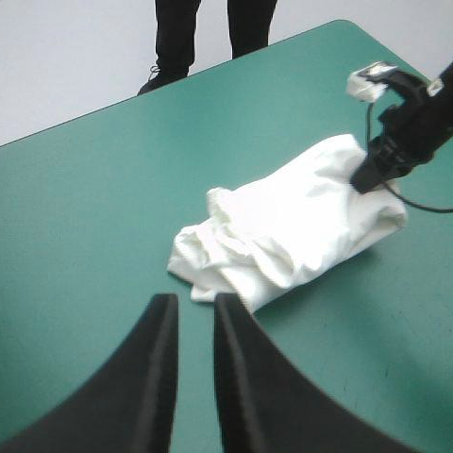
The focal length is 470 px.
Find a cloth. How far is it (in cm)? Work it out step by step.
Location: (273, 233)
Endpoints: (181, 277), (352, 186)
Apparent span = sqrt((352 - 181)^2 + (277 - 186)^2) = 194 px
Physical span: about 22.5 cm
Distance from the camera = focal length * physical span / apparent span = 470 * 22.5 / 194 = 54.5 cm
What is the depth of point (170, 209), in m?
0.61
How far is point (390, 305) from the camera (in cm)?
55.2
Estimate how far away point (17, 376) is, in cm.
48.2
